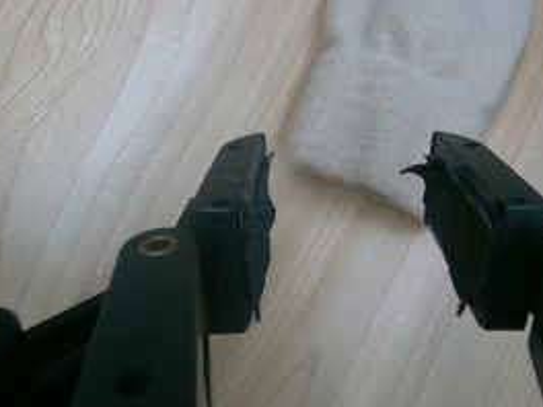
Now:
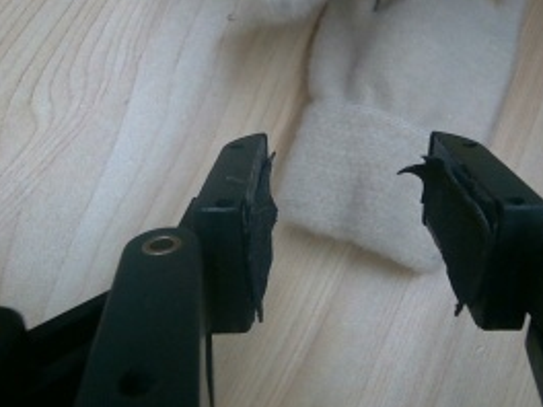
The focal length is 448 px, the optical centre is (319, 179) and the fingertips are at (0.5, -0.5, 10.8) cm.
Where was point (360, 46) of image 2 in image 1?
out of view
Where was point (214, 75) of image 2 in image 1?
[230, 18]
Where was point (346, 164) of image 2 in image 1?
[359, 108]
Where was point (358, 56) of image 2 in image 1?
[377, 5]
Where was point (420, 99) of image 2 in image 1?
[437, 50]
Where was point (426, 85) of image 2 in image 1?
[444, 37]
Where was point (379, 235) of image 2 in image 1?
[390, 178]
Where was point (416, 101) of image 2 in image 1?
[433, 52]
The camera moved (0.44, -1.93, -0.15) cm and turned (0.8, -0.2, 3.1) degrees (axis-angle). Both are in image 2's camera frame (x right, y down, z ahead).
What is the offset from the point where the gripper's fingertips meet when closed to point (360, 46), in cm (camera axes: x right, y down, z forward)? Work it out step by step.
Match in image 1: out of view, so can't triangulate
Depth by eye ≈ 19.1 cm
Right of the camera = (x − centre x) × depth / focal length = (360 − 319) × 19.1 / 448 = 1.7 cm
Down from the camera = (y − centre y) × depth / focal length = (46 − 179) × 19.1 / 448 = -5.7 cm
Offset = (right, down, depth) − fingertips = (1.7, -5.7, 19.1) − (0.5, -0.5, 10.8) = (1.2, -5.2, 8.3) cm
If I closed now, would that point be between the fingertips? no
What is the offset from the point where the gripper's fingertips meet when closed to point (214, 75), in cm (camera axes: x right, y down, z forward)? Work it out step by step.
Match in image 1: (230, 18)
Lens distortion: small
With the camera's turn undone = (230, 18) rotated by (-0.8, 0.2, -3.1) degrees = (224, 30)
Shift in y = 30 − 75 = -45 px
Pixels from centre = 30 − 179 = -149 px
Depth = (focal length × move down − pixels from centre × move ahead) / shift = (448 × (-1.93) − (-149) × (-0.15)) / (-45) = (-864.64 − 22.35) / (-45) = -886.99 / (-45) = 19.7 cm
Right of the camera = (x − centre x) × depth / focal length = (214 − 319) × 19.7 / 448 = -4.6 cm
Down from the camera = (y − centre y) × depth / focal length = (75 − 179) × 19.7 / 448 = -4.6 cm
Offset = (right, down, depth) − fingertips = (-4.6, -4.6, 19.7) − (0.5, -0.5, 10.8) = (-5.1, -4.1, 8.9) cm
If I closed now, would that point be between the fingertips? no
